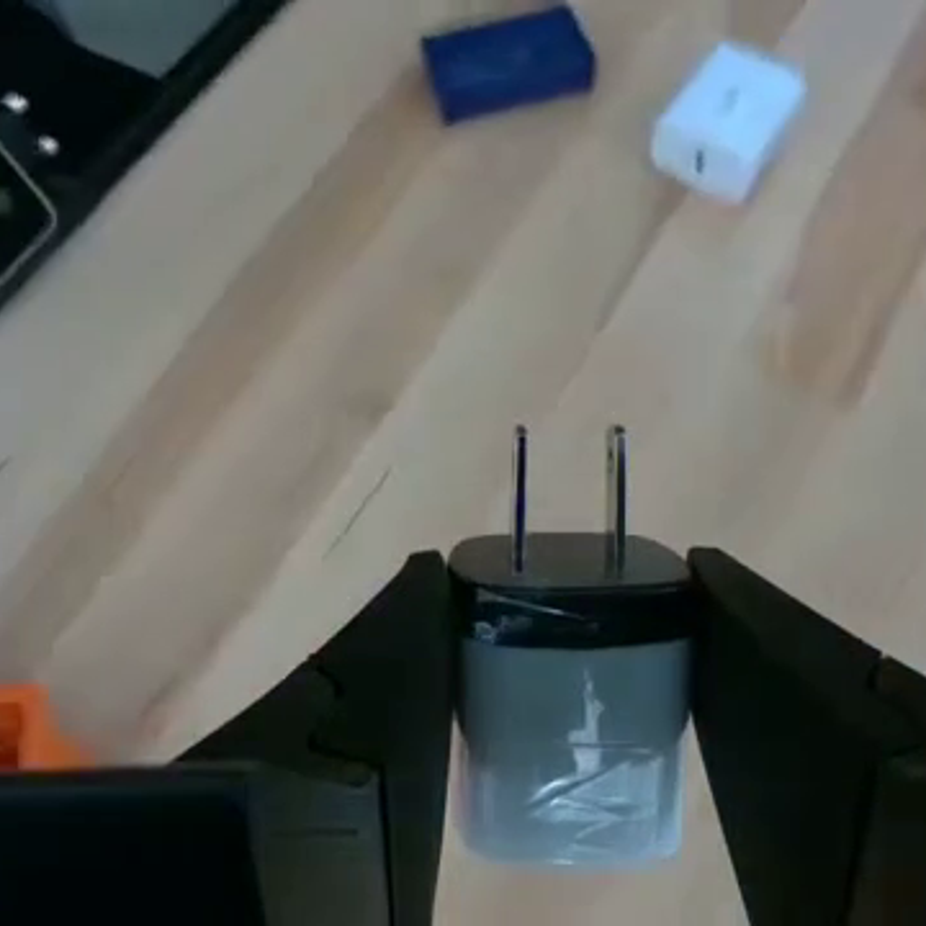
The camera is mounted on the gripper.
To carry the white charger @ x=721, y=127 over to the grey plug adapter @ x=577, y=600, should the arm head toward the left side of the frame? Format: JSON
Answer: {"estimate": "yes"}
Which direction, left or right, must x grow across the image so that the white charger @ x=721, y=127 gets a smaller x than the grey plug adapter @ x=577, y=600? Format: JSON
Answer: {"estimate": "left"}
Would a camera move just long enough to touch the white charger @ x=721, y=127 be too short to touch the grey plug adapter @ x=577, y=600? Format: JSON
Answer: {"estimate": "no"}
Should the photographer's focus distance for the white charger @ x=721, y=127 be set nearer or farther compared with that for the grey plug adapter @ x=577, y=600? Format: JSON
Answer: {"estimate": "farther"}
